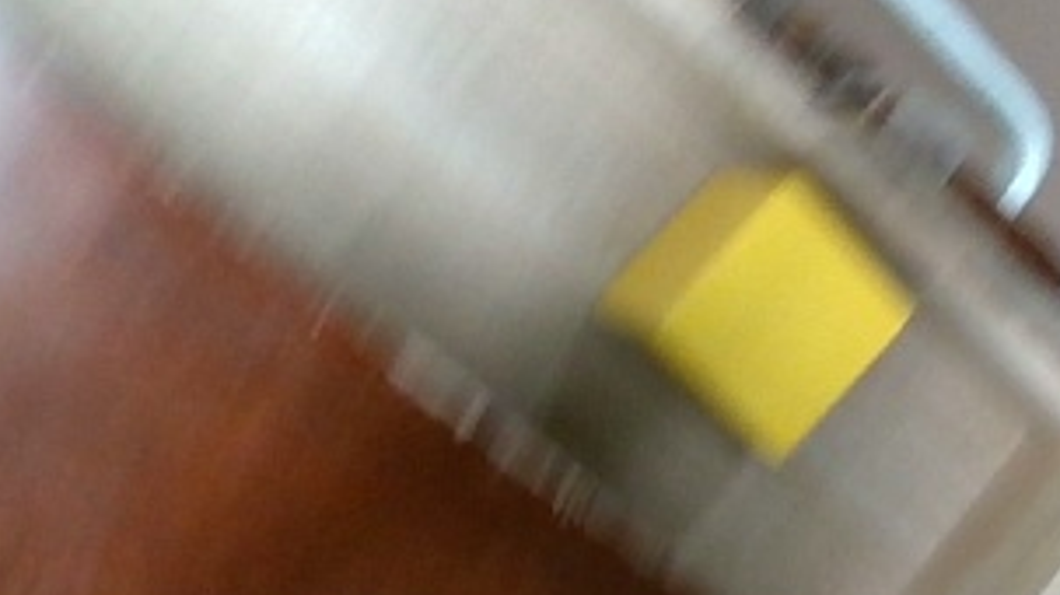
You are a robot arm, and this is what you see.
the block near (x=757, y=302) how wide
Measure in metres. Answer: 0.065 m.
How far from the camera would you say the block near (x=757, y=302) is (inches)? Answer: 13.0 in.
